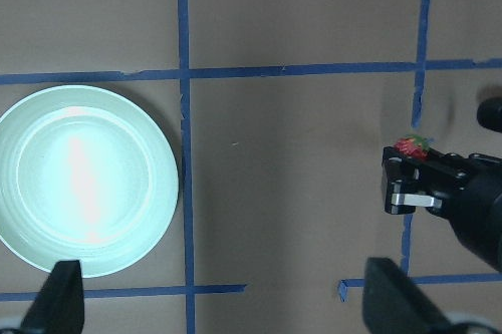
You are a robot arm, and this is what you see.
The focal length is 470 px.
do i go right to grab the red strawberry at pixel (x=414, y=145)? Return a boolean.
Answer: True
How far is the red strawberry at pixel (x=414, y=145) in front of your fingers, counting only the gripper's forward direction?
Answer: 270mm
